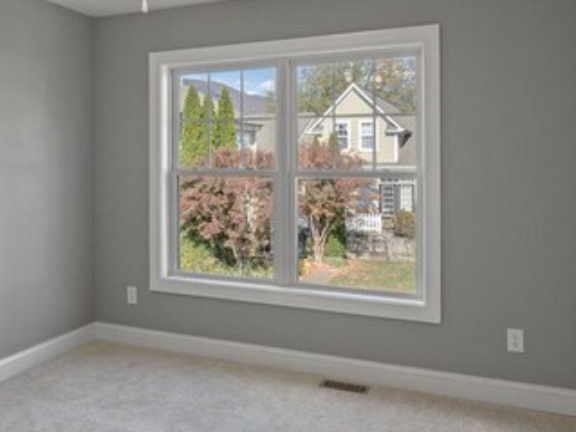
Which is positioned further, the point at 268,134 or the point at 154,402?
the point at 268,134

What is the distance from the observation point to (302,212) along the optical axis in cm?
397

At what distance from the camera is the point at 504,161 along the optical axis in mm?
3354

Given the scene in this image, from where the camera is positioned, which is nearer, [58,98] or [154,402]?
[154,402]

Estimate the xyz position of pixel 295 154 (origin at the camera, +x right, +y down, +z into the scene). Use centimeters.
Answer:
(4, -41, 392)

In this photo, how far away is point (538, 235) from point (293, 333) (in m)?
1.57

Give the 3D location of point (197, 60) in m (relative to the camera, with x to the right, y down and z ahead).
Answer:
(-0.63, -1.08, 3.98)

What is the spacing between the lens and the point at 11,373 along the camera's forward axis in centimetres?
367

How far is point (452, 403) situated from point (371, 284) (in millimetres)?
794

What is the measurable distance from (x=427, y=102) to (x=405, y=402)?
1681 mm

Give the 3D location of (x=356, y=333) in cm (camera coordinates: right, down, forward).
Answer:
(41, 70, 376)

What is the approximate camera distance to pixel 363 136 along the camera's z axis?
3764 millimetres

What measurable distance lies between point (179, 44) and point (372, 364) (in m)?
2.44

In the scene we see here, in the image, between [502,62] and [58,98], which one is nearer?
[502,62]

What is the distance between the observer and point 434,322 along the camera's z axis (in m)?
3.58

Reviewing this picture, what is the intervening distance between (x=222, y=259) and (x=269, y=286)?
1.39ft

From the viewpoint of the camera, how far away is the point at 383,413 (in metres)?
3.32

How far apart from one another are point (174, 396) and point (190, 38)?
230 cm

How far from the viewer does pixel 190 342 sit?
4157mm

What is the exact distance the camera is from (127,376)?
3707mm

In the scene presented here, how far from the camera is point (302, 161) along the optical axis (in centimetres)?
392
